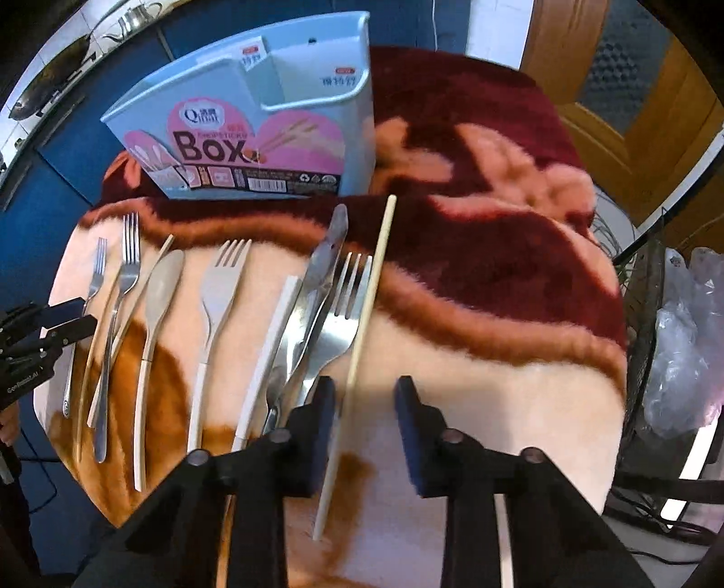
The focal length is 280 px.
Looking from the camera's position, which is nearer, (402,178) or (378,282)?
(378,282)

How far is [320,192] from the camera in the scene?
0.545ft

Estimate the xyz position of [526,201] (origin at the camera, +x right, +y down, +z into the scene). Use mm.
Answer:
(121, -83, 167)

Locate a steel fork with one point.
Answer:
[337, 326]

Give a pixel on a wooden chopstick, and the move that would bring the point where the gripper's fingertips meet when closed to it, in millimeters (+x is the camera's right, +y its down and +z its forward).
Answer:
(367,317), offset (1, -35, 7)

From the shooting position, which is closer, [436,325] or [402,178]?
[436,325]

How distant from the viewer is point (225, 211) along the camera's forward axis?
170 mm

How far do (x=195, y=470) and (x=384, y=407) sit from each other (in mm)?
87

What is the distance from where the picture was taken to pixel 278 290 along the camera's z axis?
147mm

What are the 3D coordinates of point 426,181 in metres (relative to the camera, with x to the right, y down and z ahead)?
(0.046, -0.096, 0.181)

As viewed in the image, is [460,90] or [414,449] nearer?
[414,449]

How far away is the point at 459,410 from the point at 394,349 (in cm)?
4.3

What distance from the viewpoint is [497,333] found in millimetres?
129

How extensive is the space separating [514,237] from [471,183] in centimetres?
6.2

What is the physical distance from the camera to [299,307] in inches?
5.47

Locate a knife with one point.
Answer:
(317,290)

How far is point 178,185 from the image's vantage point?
167 mm

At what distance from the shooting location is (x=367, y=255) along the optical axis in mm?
147

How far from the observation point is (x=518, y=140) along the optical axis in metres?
0.171

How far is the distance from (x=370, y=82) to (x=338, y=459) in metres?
0.200
